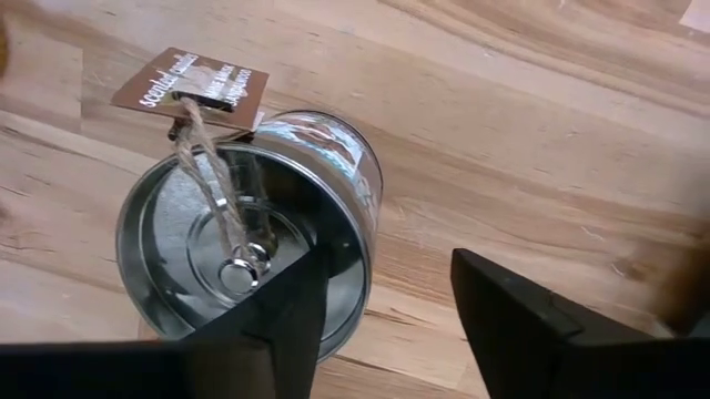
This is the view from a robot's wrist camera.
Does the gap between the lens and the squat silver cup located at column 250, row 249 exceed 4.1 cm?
yes
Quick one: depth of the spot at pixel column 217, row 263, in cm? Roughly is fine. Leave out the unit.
11
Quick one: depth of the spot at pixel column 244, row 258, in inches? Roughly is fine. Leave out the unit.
4
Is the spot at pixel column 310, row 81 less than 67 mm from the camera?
no
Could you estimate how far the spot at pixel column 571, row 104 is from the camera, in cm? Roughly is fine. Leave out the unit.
17
